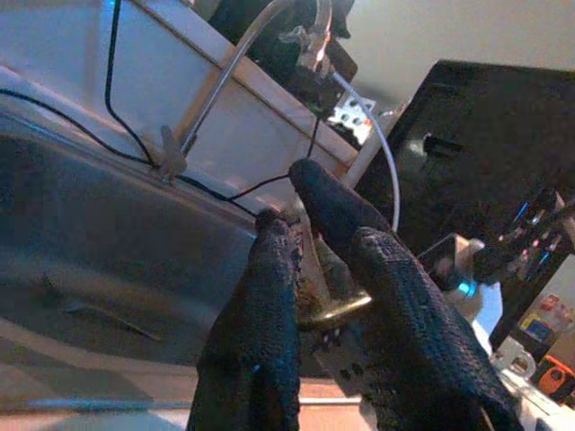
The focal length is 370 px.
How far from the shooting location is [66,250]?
1.498 feet

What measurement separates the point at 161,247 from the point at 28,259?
0.530 feet

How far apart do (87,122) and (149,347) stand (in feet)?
1.04

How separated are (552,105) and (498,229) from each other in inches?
7.73

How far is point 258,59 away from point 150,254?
14.40 inches

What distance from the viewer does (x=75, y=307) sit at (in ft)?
1.47

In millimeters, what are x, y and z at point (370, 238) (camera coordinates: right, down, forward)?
(19, 5, 86)

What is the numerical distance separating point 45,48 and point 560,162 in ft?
2.25

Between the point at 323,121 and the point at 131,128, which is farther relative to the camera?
the point at 323,121

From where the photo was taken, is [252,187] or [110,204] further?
[252,187]

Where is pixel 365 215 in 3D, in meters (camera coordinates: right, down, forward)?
(0.027, -0.001, 0.130)

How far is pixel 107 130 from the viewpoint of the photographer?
50.6 cm

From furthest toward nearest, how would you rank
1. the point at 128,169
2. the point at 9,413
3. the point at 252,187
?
the point at 252,187, the point at 128,169, the point at 9,413

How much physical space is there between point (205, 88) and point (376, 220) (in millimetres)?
506

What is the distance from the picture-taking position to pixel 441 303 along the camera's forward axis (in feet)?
0.22

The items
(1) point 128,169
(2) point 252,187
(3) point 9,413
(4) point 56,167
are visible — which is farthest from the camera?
(2) point 252,187

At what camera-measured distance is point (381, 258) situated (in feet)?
0.26

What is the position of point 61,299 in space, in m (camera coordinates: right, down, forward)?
(-0.284, 0.101, 0.442)

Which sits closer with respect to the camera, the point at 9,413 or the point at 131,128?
the point at 9,413

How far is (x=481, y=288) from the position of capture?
17.1 centimetres

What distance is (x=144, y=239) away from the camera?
514mm

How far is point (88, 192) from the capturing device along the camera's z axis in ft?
1.48

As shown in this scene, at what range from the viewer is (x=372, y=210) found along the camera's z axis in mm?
134
